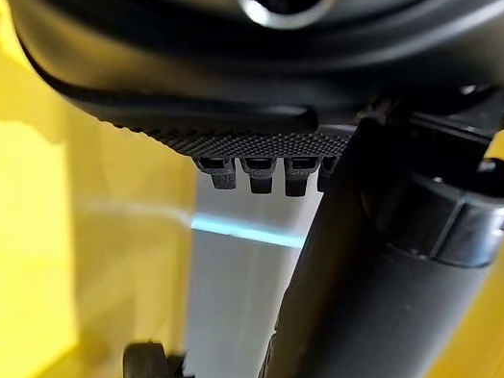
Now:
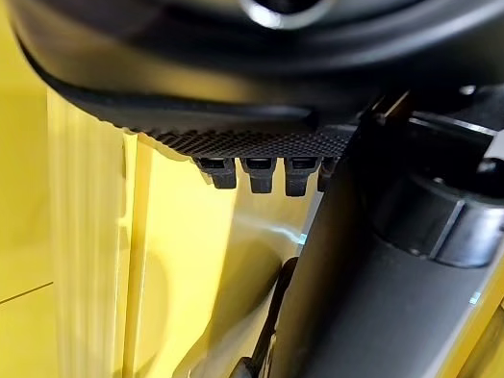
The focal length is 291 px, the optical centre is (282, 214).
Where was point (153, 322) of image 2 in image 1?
[6, 292]
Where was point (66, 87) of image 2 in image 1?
on the gripper
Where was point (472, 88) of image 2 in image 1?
on the gripper
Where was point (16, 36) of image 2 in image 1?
on the gripper
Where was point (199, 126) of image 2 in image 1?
on the gripper
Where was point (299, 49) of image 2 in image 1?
on the gripper
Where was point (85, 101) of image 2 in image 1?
on the gripper
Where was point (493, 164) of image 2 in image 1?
on the gripper
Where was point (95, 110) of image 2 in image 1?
on the gripper
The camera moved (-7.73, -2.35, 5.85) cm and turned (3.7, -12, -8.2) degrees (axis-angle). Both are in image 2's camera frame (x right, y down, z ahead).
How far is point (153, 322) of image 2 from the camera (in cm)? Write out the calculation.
In image 1: (6, 292)
Lens distortion: small
Corrected for the turn = (6, 292) rotated by (-3.7, 12, 8.2) degrees = (93, 268)
Parallax in x = 93 - 153 = -60 px
Pixels from centre = 93 - 282 = -189 px
Depth = (focal length * move right - pixels from centre * move ahead) / parallax = (291 * (-7.73) - (-189) * 5.85) / (-60) = (-2249.43 - (-1105.65)) / (-60) = -1143.78 / (-60) = 19.1 cm
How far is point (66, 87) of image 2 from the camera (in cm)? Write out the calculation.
In image 1: it moves with the camera, so can't triangulate
Estimated depth: about 6.4 cm
